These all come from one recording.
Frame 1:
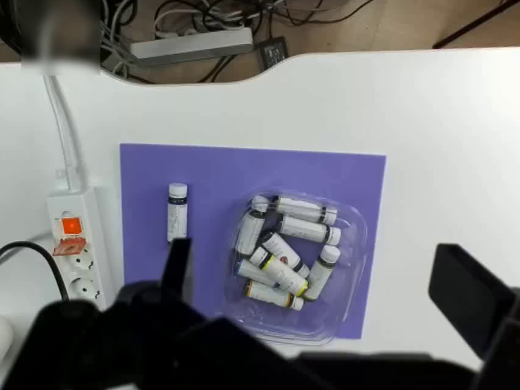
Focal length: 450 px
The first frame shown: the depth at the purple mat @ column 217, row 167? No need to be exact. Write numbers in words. fifty-five centimetres
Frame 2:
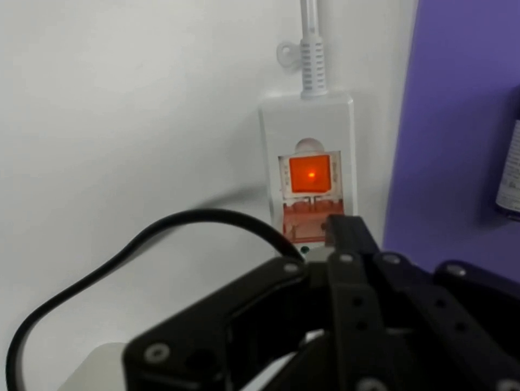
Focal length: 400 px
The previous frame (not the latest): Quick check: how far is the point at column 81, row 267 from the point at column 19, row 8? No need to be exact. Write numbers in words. one hundred seven centimetres
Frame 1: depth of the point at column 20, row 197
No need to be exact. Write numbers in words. fifty-five centimetres
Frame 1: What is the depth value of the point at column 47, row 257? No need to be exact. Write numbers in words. forty-nine centimetres
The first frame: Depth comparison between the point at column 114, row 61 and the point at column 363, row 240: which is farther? the point at column 114, row 61
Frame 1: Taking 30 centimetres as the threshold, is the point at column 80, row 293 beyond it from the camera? yes
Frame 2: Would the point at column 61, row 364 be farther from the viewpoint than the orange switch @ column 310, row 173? yes
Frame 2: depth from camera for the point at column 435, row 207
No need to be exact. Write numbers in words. twenty-five centimetres
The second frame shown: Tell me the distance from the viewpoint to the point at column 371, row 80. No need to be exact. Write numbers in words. twenty-three centimetres
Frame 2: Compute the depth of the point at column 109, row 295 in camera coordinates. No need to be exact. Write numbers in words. thirty centimetres
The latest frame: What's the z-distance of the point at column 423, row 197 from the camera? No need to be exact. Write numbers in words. twenty-five centimetres
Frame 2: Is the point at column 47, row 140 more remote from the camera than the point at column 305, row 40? yes
